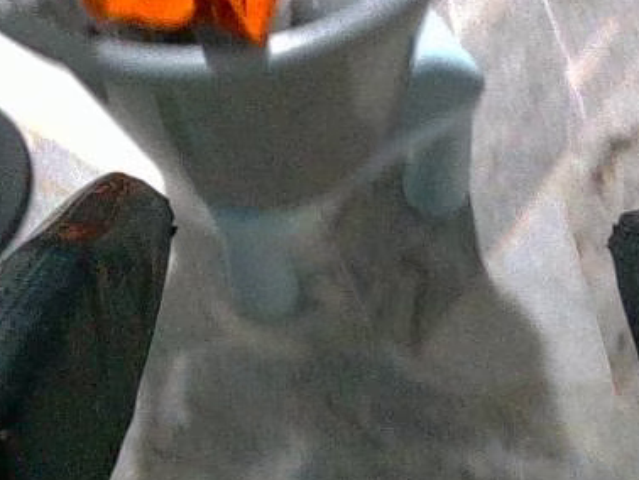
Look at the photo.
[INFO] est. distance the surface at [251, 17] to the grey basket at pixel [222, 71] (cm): 2.9
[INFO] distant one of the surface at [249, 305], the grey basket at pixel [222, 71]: surface at [249, 305]
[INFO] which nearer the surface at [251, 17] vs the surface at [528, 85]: surface at [251, 17]
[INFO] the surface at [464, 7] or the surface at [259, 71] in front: surface at [259, 71]
